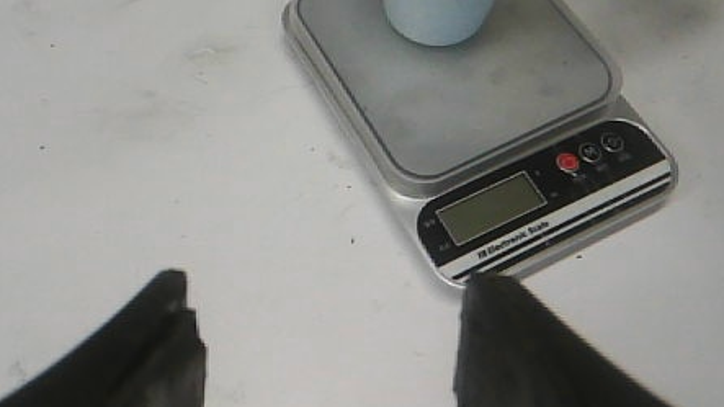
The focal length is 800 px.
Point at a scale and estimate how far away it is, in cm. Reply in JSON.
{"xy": [507, 147], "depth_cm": 40.7}
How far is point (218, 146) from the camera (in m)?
0.44
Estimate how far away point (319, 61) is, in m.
0.43
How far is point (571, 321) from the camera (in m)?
0.40
